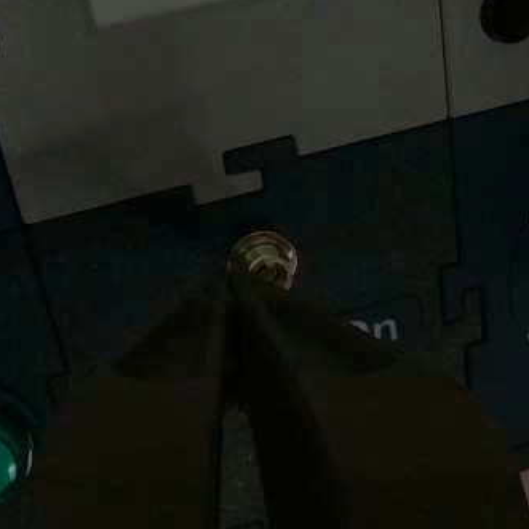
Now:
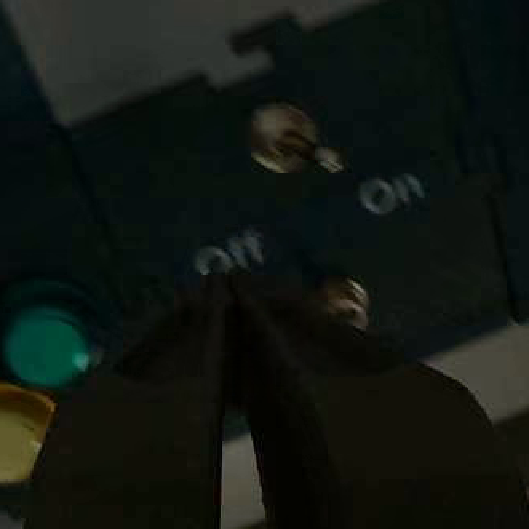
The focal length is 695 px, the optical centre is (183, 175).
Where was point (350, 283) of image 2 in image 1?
hidden
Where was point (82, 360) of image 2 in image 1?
[9, 474]
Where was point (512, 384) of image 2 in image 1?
hidden
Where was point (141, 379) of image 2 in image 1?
on the gripper
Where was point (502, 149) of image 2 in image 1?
[485, 302]
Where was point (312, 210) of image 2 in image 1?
hidden
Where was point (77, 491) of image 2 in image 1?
on the gripper
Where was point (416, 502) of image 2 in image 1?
on the gripper
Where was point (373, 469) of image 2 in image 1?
on the gripper
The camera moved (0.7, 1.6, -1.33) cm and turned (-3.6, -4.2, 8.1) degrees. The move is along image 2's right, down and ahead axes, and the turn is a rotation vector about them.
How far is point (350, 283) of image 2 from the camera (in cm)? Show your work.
Same point in image 1: hidden, so can't triangulate
Estimated depth ≈ 18.4 cm
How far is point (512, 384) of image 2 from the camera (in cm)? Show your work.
Same point in image 1: hidden, so can't triangulate
Estimated depth ≈ 30.8 cm
